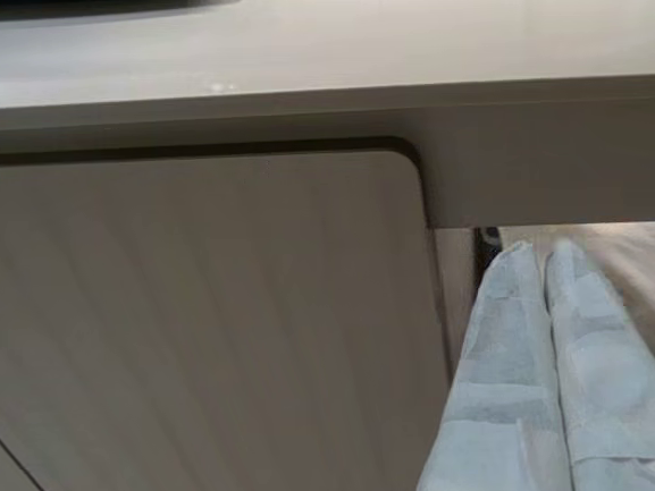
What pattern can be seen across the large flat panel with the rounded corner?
Faint slanted stripes
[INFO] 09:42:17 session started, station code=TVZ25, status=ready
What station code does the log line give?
The log line gives the station code as TVZ25.
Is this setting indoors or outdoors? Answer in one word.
Indoors
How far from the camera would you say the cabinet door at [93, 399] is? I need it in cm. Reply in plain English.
Depth: 64.8 cm.
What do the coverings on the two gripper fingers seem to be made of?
They seem to be made of strips of pale tape or a similar thin wrapping.
